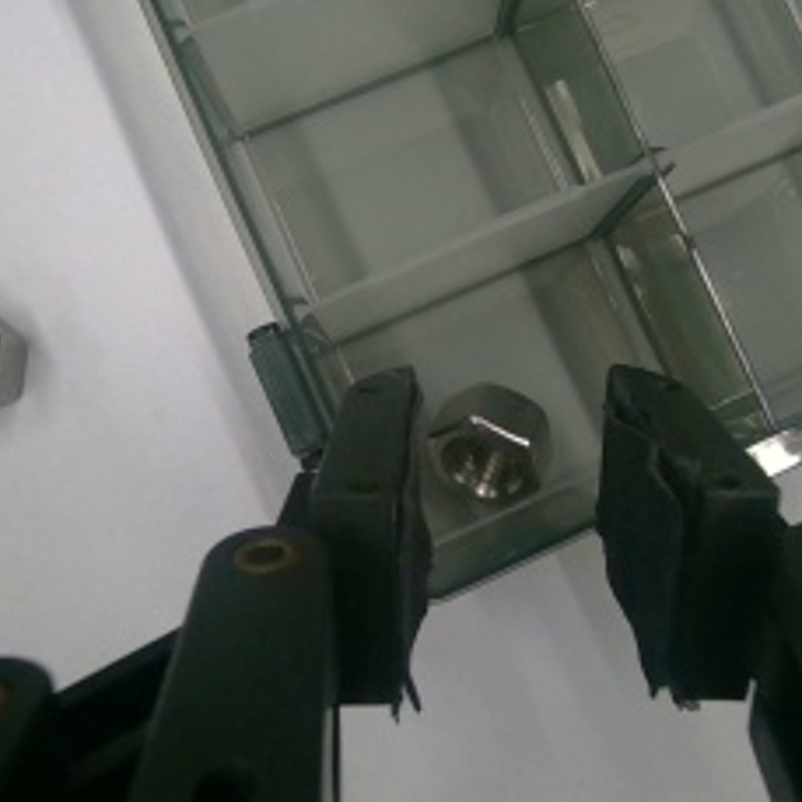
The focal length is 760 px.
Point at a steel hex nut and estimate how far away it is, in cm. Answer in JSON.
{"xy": [492, 429], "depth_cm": 14.8}
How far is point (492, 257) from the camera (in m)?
0.14
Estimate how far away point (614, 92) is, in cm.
12.4
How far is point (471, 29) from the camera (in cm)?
15.7
